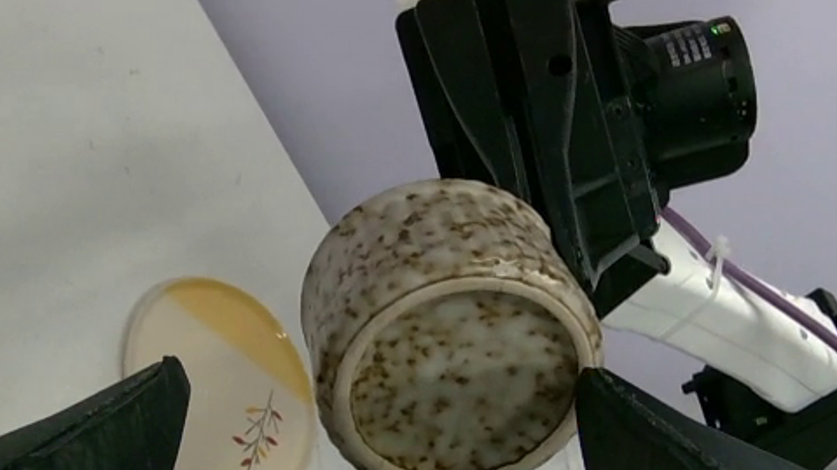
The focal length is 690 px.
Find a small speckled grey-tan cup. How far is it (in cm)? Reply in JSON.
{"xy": [449, 325], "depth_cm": 14.2}
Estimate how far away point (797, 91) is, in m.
0.688
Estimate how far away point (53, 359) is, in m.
0.479
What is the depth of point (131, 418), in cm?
12.1
